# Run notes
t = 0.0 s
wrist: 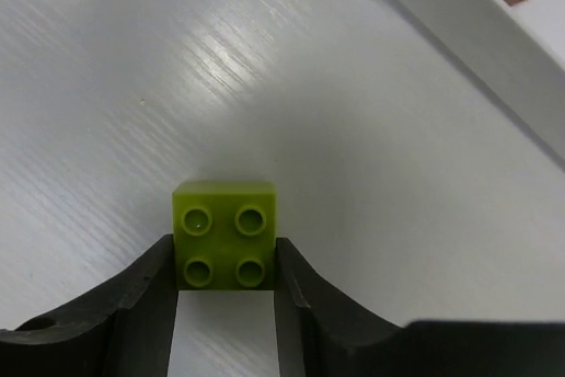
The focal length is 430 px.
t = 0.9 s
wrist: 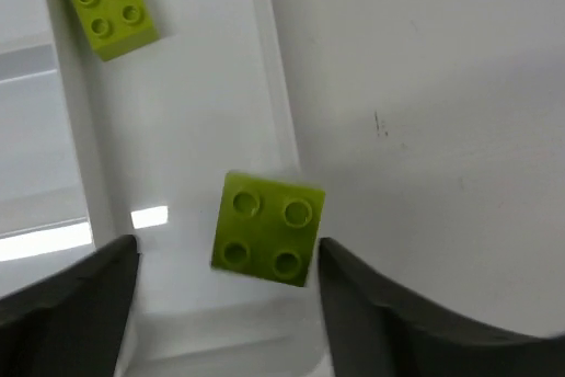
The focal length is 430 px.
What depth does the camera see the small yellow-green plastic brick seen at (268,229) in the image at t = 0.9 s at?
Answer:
About 13.2 cm.
